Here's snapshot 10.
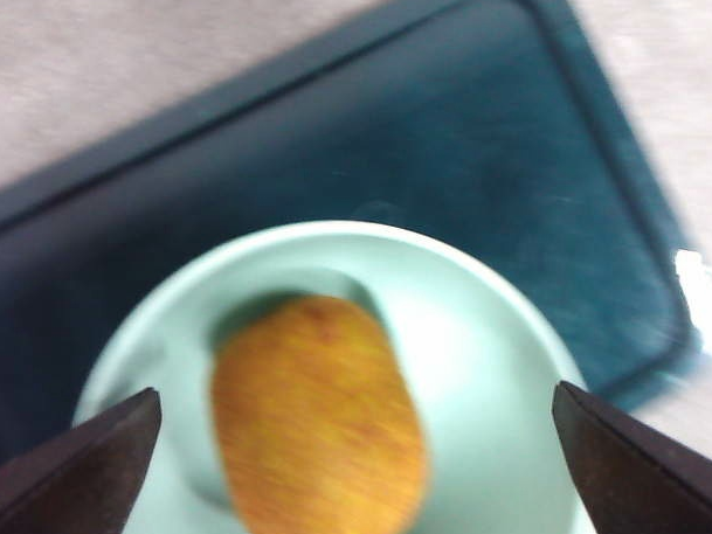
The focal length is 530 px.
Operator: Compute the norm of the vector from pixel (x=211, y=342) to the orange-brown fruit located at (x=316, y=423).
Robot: 4.0cm
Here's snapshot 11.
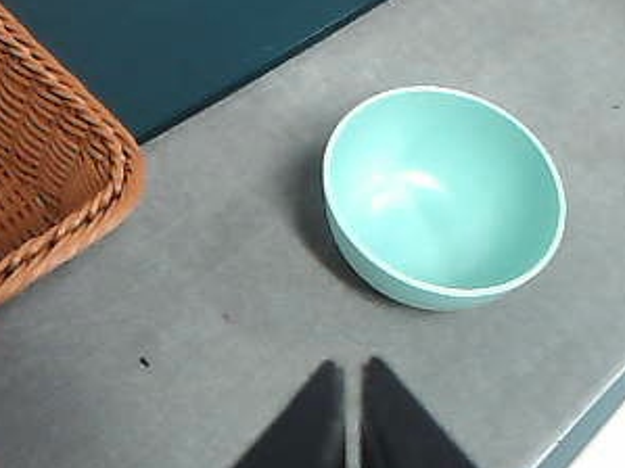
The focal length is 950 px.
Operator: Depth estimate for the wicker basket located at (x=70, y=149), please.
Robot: 44.0cm
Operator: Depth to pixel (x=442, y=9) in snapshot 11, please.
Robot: 58.9cm
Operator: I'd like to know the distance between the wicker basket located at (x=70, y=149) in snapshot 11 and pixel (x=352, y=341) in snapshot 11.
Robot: 16.1cm
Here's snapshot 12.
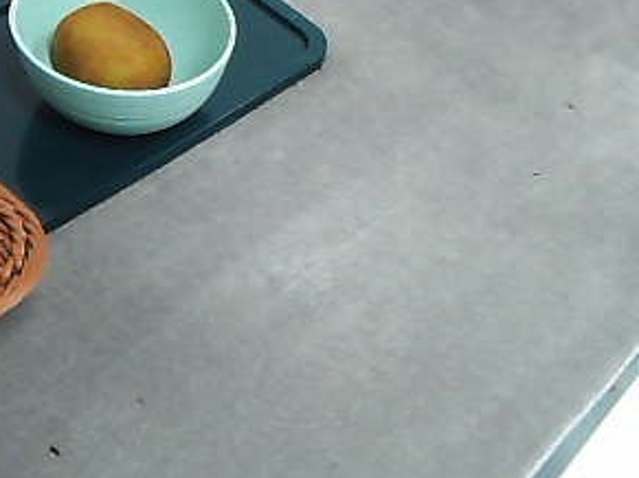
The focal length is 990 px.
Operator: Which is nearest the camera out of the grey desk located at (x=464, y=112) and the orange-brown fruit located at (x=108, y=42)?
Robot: the orange-brown fruit
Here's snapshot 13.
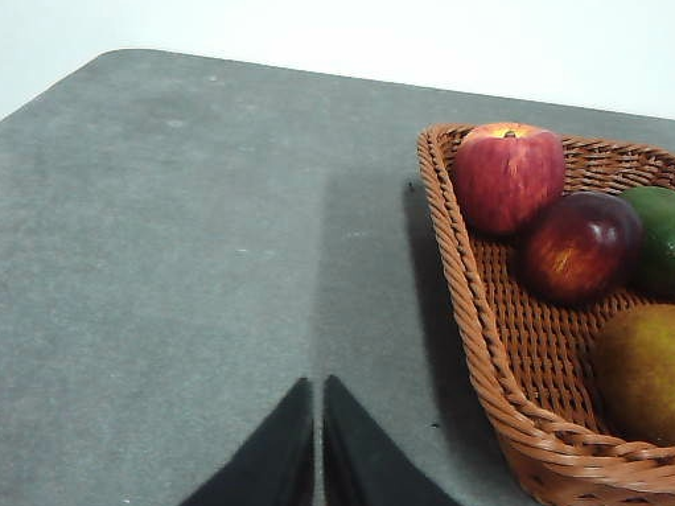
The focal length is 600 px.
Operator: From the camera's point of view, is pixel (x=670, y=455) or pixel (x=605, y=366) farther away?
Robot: pixel (x=605, y=366)
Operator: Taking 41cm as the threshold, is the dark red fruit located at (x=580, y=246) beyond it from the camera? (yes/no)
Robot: no
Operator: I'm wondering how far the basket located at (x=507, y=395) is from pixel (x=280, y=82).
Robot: 52.7cm
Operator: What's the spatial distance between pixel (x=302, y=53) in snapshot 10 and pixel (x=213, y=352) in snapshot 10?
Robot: 10.4cm
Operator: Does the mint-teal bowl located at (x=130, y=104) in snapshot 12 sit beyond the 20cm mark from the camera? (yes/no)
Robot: yes
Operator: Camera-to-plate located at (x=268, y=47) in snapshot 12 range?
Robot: 62.4cm
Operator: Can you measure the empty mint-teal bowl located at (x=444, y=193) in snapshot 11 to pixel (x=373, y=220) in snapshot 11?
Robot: 4.4cm
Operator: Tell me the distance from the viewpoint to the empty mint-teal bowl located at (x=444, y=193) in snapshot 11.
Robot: 51.2cm
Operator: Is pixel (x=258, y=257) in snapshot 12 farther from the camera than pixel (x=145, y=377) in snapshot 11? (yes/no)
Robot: yes
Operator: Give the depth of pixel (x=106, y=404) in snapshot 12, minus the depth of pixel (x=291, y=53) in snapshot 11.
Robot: -9.9cm
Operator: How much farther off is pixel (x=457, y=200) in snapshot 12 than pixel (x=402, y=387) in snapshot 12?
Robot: 8.8cm
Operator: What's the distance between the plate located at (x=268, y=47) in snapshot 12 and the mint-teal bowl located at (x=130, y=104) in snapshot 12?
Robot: 13.6cm
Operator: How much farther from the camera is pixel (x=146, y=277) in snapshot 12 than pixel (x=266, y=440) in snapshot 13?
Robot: 40.3cm
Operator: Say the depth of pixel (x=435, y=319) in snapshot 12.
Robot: 51.2cm
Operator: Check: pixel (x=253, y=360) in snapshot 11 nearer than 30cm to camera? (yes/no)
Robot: no
